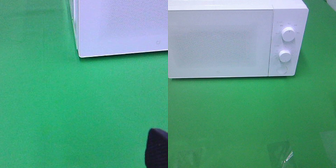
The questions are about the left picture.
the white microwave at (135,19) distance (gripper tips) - 43.1 cm
